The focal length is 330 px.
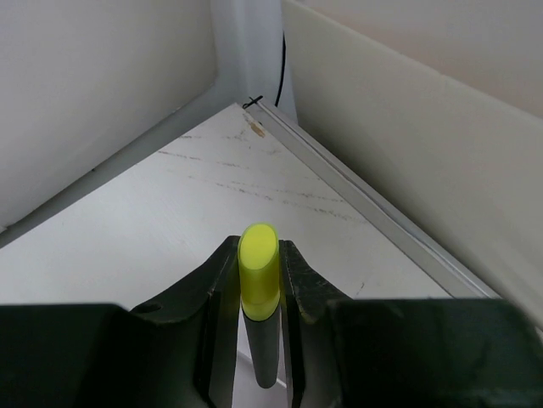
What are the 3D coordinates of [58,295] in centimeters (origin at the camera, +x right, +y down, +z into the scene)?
(-22.3, 9.0, 34.1)

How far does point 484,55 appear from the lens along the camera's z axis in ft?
0.772

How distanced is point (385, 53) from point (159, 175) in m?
0.285

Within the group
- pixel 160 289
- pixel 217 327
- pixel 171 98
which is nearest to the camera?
pixel 217 327

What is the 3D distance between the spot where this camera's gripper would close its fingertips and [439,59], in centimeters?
22.7

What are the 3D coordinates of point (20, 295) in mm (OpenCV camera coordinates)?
(-262, 89, 340)

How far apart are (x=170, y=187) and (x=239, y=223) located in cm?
9.8

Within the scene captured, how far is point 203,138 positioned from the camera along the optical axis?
0.436 metres

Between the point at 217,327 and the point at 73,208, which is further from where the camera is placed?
the point at 73,208

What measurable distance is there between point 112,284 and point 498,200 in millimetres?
382

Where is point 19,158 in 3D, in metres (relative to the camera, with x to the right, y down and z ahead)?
(-0.291, -0.057, 0.376)

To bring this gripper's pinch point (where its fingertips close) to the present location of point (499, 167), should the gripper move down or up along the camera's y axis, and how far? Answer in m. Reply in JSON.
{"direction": "up", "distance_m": 0.050}

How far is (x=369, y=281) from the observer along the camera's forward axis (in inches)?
13.95

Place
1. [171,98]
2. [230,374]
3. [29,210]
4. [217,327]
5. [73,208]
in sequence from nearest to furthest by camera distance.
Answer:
[217,327]
[230,374]
[73,208]
[29,210]
[171,98]

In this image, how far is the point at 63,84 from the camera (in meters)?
0.359

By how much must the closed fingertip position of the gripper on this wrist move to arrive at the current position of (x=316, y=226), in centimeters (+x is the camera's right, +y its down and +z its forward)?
(5.5, 0.4, 23.3)

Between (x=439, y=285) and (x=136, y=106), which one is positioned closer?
(x=439, y=285)

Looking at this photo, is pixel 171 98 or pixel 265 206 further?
pixel 171 98

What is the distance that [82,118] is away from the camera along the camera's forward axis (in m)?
0.403

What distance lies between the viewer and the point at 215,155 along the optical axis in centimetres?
42.4

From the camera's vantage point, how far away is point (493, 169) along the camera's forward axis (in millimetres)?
276

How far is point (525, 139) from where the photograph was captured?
241mm

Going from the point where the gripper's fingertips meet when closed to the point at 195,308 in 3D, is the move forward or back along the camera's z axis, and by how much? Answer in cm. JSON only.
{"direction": "back", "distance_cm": 7.6}

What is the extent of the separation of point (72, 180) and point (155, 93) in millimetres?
165

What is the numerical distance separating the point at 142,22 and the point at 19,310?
1.410 ft

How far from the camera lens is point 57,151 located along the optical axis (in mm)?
405

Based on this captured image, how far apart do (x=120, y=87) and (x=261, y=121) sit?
7.29 inches
